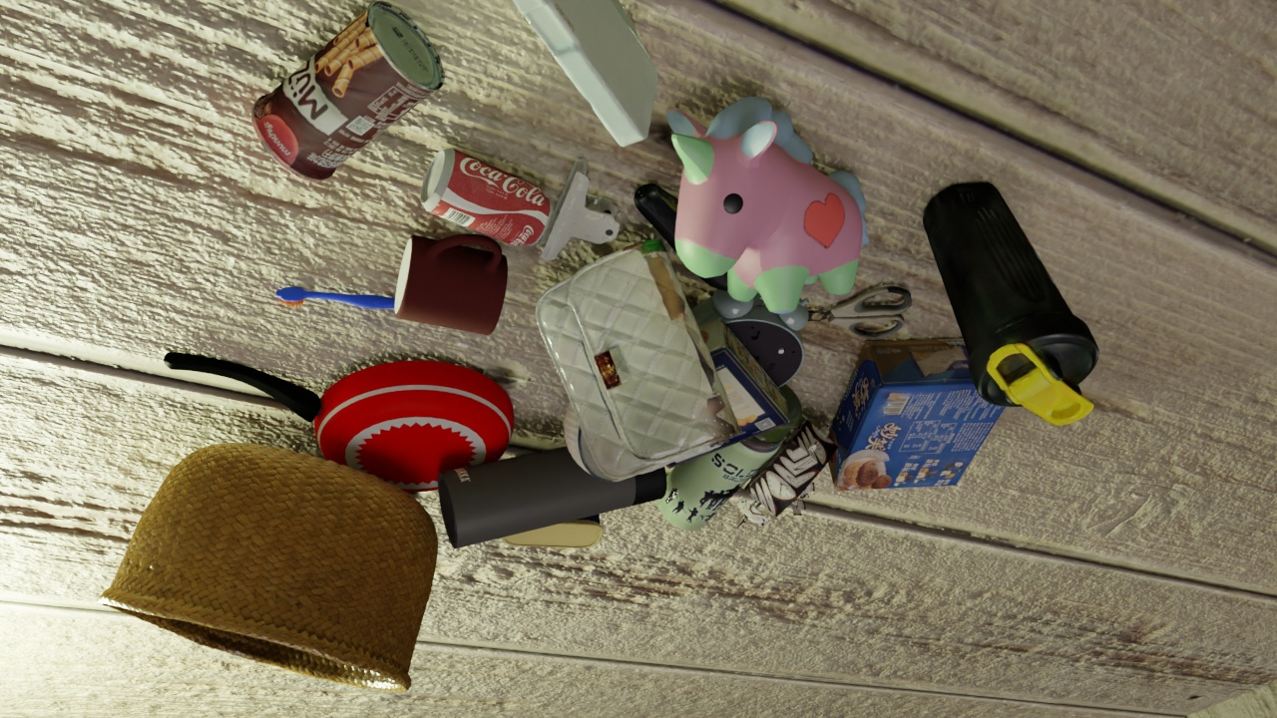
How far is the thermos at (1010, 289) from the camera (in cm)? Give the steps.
Edge pixels: (947, 185), (1067, 424)
Physical size parallel to the image plane ≈ 22.4 cm
Size in pixels = √((1067 − 947)² + (424 − 185)²) = 267 px
Focal length ≈ 920 px
Distance = focal length × physical size ÷ size in pixels = 920 × 22.4 ÷ 267 = 77.2 cm
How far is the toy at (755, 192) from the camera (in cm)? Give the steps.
Edge pixels: (767, 100), (767, 308)
Physical size parallel to the image plane ≈ 16.9 cm
Size in pixels = 308 − 100 = 208 px
Distance = focal length × physical size ÷ size in pixels = 920 × 16.9 ÷ 208 = 74.7 cm
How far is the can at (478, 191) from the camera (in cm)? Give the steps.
Edge pixels: (425, 174), (548, 224)
Physical size parallel to the image plane ≈ 10.7 cm
Size in pixels = √((548 − 425)² + (224 − 174)²) = 133 px
Distance = focal length × physical size ÷ size in pixels = 920 × 10.7 ÷ 133 = 74.0 cm
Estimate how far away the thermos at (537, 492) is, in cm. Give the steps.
Edge pixels: (442, 518), (663, 468)
Physical size parallel to the image plane ≈ 25.0 cm
Size in pixels = √((663 − 442)² + (518 − 468)²) = 227 px
Distance = focal length × physical size ÷ size in pixels = 920 × 25.0 ÷ 227 = 101.3 cm
